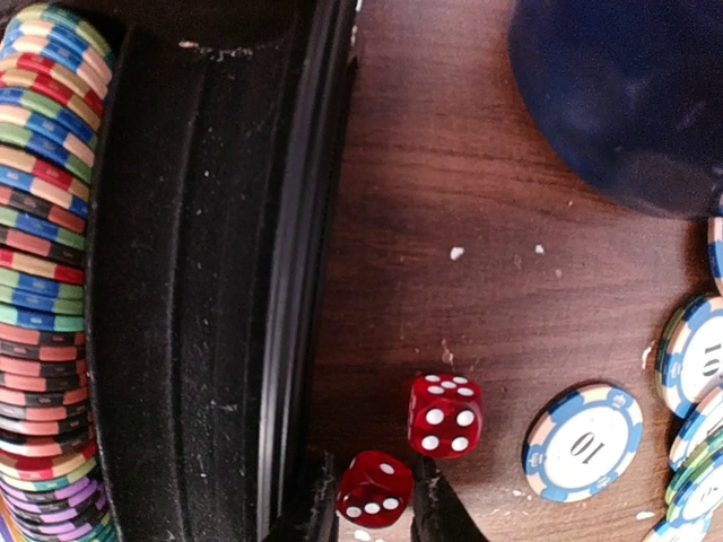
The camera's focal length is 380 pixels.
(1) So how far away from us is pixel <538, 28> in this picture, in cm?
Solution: 6.1
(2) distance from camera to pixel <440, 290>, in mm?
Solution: 92
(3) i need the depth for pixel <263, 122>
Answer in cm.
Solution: 8.0
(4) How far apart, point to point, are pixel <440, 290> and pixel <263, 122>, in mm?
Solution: 57
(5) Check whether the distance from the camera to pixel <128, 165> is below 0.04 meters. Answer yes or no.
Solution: No
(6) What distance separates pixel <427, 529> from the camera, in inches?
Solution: 2.7
